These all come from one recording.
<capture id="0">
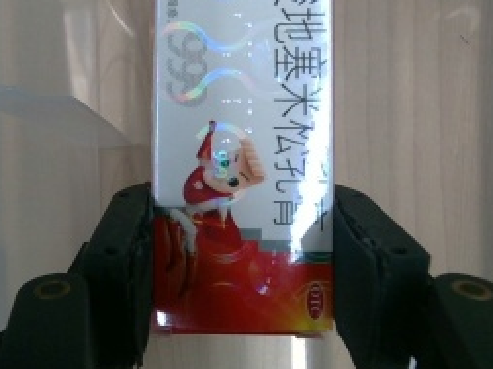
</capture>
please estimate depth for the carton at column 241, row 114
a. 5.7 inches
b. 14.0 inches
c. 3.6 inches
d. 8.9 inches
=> c.
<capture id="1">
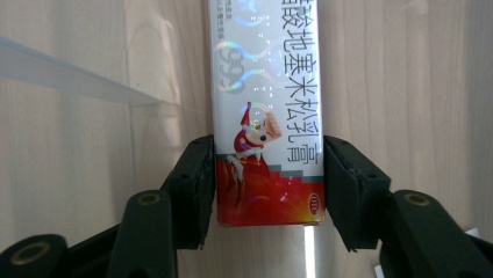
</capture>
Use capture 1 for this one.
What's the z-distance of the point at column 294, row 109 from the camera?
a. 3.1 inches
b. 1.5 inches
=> a.
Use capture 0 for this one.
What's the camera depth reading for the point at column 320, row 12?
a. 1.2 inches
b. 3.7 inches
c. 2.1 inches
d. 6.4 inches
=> b.
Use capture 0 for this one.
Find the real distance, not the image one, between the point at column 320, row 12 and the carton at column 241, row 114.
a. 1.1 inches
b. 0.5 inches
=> a.
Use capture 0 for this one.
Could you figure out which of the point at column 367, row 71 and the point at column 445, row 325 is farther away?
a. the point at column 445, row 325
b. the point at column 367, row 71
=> b.
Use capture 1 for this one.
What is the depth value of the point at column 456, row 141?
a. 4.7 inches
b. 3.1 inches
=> a.
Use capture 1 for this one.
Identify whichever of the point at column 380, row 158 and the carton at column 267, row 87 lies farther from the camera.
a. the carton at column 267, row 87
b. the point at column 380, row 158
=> b.
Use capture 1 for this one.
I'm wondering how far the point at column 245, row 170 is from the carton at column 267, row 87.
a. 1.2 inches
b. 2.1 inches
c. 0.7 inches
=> a.
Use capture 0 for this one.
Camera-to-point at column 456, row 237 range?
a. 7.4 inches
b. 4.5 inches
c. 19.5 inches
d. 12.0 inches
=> a.
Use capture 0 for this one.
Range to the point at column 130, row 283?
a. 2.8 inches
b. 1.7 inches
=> a.
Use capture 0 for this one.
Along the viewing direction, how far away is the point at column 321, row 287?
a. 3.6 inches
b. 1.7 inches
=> a.
